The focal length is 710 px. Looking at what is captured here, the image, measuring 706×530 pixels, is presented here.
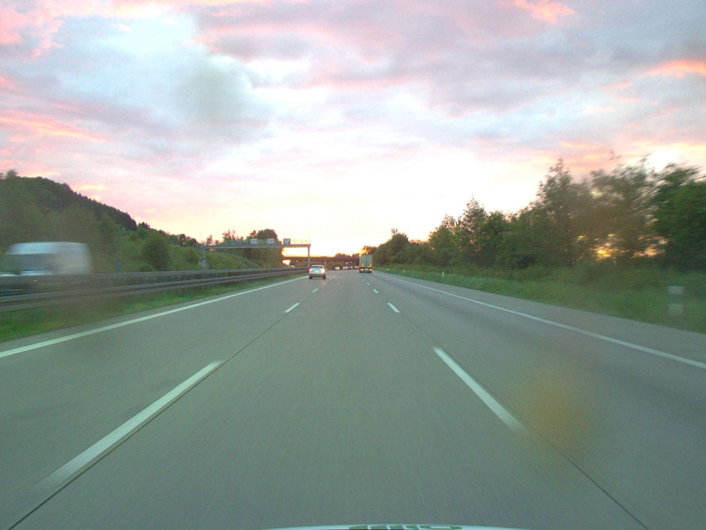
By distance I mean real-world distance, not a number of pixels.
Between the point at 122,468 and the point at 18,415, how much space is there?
2.39m

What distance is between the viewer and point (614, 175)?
154 ft

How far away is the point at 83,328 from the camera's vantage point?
1721 centimetres

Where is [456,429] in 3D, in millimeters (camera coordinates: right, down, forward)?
(969, 1479, 6692)

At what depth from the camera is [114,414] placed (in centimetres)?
747

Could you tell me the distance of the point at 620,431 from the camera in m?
6.73

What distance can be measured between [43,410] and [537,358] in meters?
7.67

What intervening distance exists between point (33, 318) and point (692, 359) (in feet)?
47.7

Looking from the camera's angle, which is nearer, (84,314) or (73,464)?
(73,464)

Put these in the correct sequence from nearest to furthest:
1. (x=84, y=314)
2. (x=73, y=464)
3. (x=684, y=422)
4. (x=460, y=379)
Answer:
(x=73, y=464) < (x=684, y=422) < (x=460, y=379) < (x=84, y=314)

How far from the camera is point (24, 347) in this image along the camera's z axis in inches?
517

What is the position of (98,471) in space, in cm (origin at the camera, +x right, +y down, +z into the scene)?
(-191, 147, 539)

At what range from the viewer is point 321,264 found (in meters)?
77.1

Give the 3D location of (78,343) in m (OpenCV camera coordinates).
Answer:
(-5.33, 1.45, 13.99)

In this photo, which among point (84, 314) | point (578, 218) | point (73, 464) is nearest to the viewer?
point (73, 464)

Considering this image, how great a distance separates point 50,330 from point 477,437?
12.5 metres

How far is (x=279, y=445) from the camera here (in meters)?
6.20

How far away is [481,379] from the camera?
31.9ft

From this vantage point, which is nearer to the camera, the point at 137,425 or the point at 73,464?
the point at 73,464

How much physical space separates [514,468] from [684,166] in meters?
40.9

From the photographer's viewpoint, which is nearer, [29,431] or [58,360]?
[29,431]

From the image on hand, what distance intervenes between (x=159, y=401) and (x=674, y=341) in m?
11.2

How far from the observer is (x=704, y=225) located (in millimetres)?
32918
